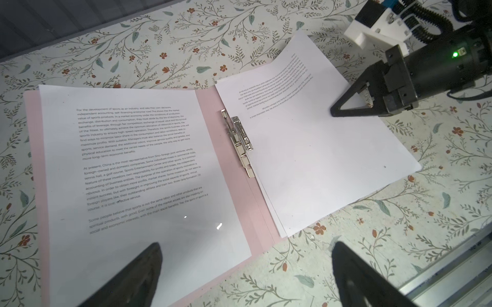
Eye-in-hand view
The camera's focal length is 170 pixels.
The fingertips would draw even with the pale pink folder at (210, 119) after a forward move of 26 cm.
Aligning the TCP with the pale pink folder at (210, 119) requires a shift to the left.
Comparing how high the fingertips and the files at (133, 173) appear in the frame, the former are lower.
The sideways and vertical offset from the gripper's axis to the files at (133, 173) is 16 cm left and 4 cm down.
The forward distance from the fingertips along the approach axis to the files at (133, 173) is 15 cm.
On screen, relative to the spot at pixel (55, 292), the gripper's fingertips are higher.
